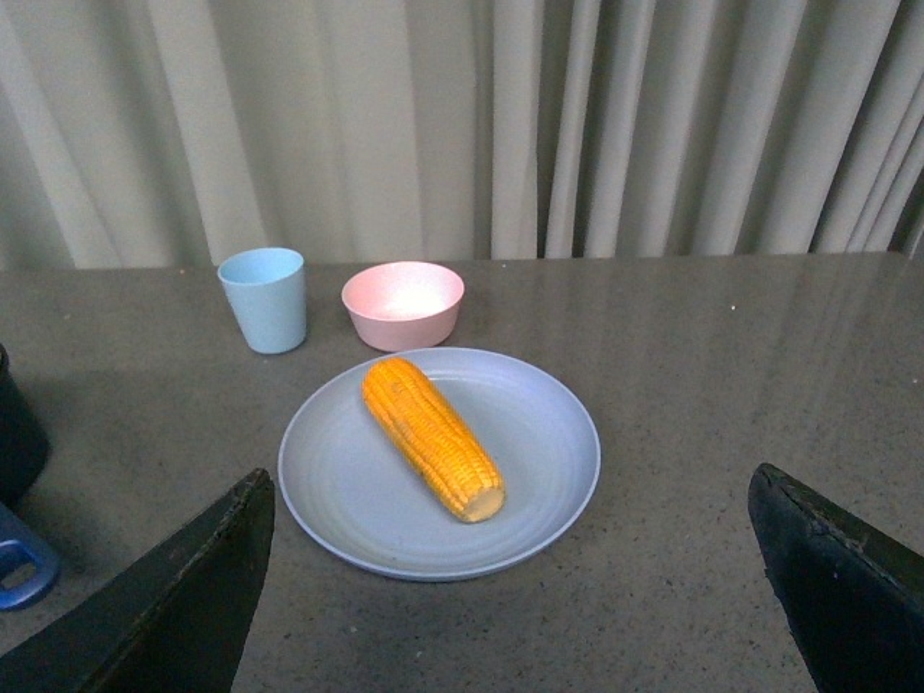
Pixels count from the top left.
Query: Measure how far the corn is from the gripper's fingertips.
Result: It measures 0.314 metres.
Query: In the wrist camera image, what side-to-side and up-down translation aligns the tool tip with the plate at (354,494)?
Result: That's 0.083 metres to the left and 0.212 metres down.
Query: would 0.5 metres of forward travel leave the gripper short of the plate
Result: No
